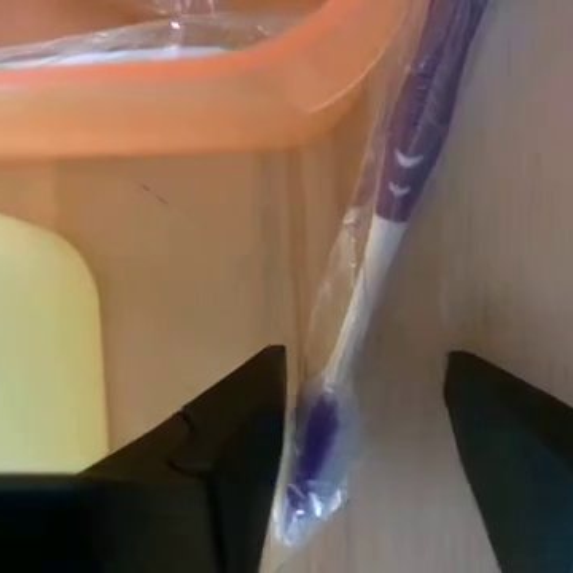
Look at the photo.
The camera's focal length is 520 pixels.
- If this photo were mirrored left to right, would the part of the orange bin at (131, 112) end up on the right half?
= yes
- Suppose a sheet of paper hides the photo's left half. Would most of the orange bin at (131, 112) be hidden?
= yes
